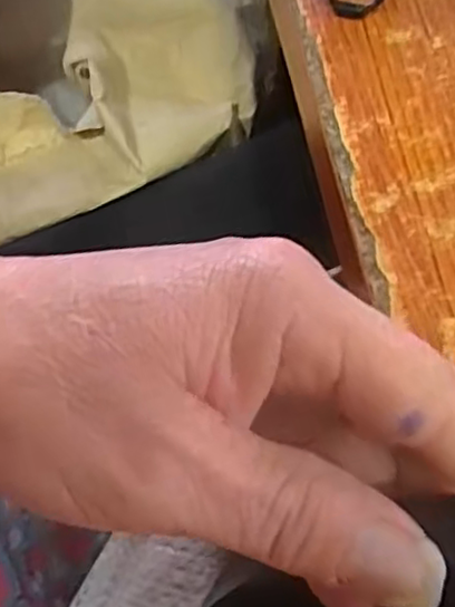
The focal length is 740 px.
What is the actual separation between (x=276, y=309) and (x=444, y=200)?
0.10 meters

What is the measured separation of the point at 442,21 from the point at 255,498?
19.0cm

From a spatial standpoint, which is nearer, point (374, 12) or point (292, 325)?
point (292, 325)

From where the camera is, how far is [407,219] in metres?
0.23

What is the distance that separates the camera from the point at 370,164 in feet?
0.77

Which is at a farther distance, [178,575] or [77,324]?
[178,575]

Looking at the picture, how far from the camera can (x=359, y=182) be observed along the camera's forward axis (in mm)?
233

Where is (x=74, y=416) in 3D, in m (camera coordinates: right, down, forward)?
(-0.030, 0.022, 0.144)

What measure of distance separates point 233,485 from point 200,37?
1.207 feet

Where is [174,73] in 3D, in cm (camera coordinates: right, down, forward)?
(-3.4, -14.7, 45.9)

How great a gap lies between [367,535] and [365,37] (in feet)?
0.57

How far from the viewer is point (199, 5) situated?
45.1 centimetres

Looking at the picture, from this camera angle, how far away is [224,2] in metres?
0.46

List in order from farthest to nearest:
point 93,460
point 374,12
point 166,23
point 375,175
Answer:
1. point 166,23
2. point 374,12
3. point 375,175
4. point 93,460

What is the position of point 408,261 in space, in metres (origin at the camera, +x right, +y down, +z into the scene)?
(0.054, -0.013, 0.224)

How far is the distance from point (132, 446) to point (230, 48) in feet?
1.17

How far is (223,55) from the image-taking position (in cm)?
44.7

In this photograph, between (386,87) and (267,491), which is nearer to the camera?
(267,491)

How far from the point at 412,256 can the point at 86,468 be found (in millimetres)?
124

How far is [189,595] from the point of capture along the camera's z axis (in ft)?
0.85

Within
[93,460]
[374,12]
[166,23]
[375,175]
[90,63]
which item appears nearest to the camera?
[93,460]

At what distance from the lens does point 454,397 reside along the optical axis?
0.507ft

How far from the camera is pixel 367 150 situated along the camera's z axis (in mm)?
237
